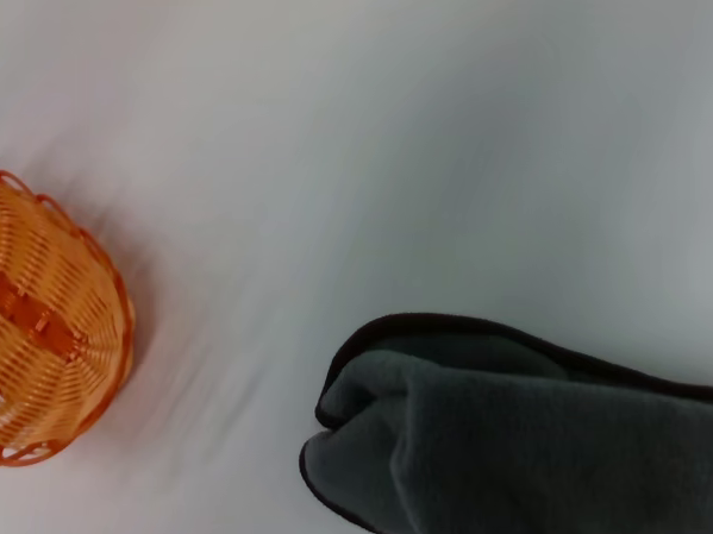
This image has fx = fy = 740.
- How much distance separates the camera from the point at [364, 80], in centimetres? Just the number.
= 34.6
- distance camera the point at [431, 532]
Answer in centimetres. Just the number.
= 23.4
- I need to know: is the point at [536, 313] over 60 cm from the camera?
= Nope
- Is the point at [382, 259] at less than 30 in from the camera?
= Yep
